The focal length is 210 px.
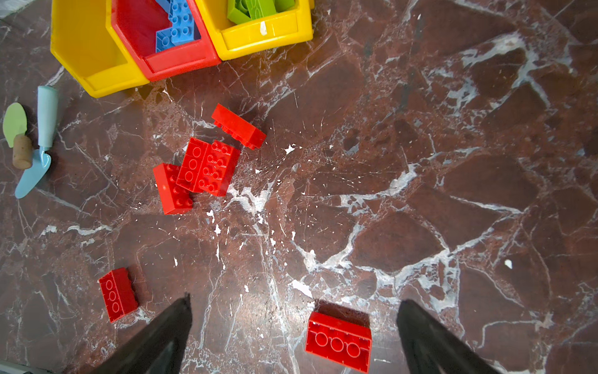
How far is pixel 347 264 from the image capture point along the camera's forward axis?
0.238 m

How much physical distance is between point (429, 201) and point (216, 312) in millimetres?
289

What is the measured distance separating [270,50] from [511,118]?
0.276 meters

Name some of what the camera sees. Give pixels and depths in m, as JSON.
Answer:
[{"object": "loose red bricks", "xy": [207, 166], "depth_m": 0.279}]

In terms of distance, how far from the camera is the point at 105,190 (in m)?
0.359

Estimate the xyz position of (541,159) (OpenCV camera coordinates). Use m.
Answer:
(0.231, -0.025, 0.194)

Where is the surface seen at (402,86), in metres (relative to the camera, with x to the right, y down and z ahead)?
(0.123, -0.104, 0.232)

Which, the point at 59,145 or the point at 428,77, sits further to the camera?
the point at 59,145

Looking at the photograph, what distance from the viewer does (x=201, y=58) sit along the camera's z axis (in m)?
0.273

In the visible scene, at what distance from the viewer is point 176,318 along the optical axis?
84 millimetres

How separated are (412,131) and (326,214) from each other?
12.5cm

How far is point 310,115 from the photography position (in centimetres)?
26.1

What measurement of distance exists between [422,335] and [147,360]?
0.313 ft

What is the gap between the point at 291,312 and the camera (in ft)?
0.829

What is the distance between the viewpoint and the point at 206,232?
0.967 feet

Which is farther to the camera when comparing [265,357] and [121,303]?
[121,303]

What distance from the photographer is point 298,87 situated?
0.267 metres

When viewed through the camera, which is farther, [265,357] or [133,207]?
[133,207]
